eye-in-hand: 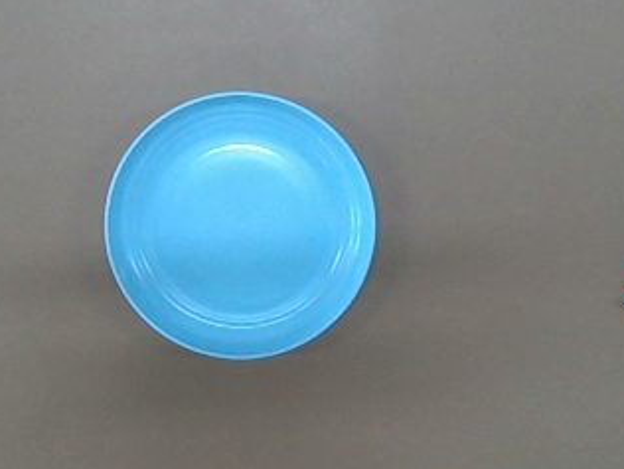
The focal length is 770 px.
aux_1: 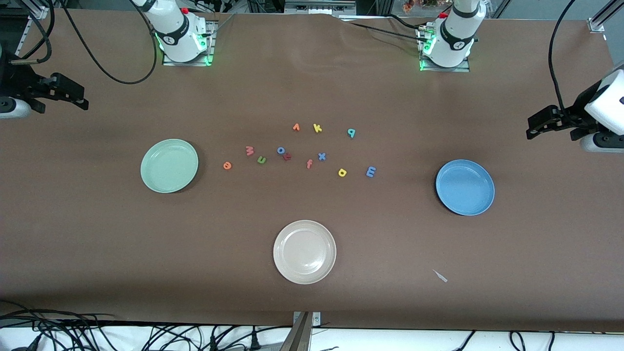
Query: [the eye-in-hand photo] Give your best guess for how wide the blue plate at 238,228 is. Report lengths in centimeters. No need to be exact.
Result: Approx. 20 cm.
